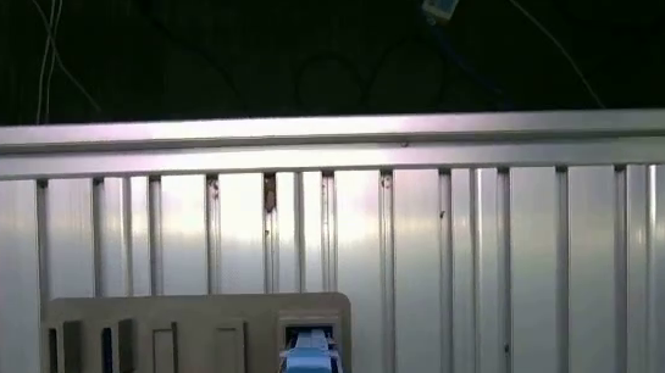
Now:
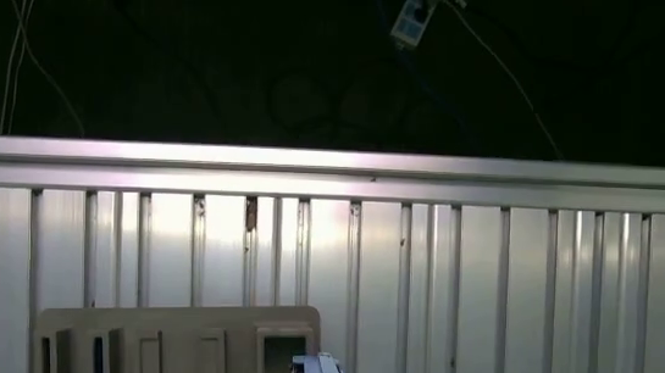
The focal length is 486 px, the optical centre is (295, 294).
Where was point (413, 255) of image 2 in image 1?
[454, 229]
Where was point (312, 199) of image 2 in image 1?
[337, 171]
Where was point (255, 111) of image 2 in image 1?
[284, 102]
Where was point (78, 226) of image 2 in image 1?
[86, 217]
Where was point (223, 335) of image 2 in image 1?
[243, 326]
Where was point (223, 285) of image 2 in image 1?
[243, 276]
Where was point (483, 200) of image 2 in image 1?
[535, 160]
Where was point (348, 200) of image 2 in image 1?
[377, 170]
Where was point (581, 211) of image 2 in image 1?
[654, 165]
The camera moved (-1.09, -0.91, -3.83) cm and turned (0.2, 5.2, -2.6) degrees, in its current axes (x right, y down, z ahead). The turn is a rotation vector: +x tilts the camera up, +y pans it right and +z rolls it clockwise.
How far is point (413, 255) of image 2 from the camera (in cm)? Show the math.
Same point in image 1: (454, 229)
Lens distortion: small
Corrected for the turn = (454, 229) rotated by (-0.2, -5.2, 2.6) degrees = (409, 238)
Disparity in y = 238 - 255 = -17 px
Pixels from centre = 238 - 294 = -56 px
Depth = (focal length * move down - pixels from centre * move ahead) / disparity = (486 * (-0.91) - (-56) * (-3.83)) / (-17) = (-442.26 - 214.48) / (-17) = -656.74 / (-17) = 38.6 cm
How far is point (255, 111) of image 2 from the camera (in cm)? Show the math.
Same point in image 1: (284, 102)
Lens distortion: small
Corrected for the turn = (284, 102) rotated by (-0.2, -5.2, 2.6) degrees = (248, 102)
Disparity in y = 102 - 111 = -9 px, too small to triangulate
Depth by eye ~ 121.0 cm
